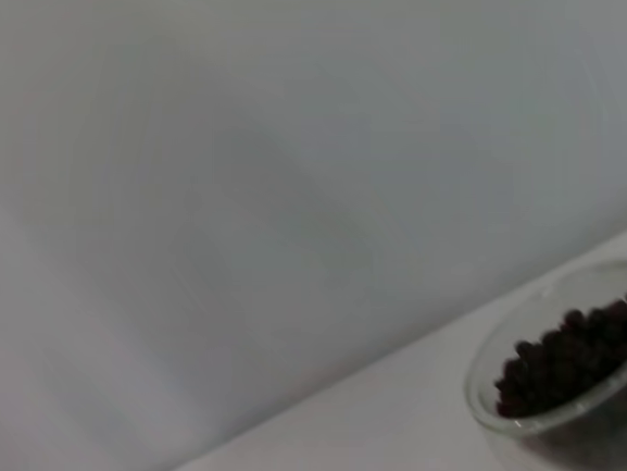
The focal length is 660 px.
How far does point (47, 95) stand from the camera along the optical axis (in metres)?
0.536

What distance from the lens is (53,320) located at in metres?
0.669

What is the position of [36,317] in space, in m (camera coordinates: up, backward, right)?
(-0.083, -0.672, -0.282)

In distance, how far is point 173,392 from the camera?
682 millimetres

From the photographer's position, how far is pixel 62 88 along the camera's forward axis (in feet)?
1.739

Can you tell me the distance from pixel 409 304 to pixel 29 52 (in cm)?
36.4

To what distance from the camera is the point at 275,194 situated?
1.747ft

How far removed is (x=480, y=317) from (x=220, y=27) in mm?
276

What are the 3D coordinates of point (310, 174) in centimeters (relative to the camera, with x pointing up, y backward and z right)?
(4.8, -51.5, -0.3)

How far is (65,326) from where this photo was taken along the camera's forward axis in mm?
670

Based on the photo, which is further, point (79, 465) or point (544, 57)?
point (79, 465)

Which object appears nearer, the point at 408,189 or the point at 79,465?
the point at 408,189

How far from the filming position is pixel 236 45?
1.560 feet

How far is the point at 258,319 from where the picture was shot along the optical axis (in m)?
0.604

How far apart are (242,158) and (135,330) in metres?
0.233

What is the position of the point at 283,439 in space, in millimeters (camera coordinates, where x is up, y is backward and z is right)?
(-174, -561, -26)

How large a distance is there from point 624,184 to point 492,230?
93 millimetres

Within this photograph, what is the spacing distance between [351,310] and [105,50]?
289mm

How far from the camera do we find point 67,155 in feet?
1.842
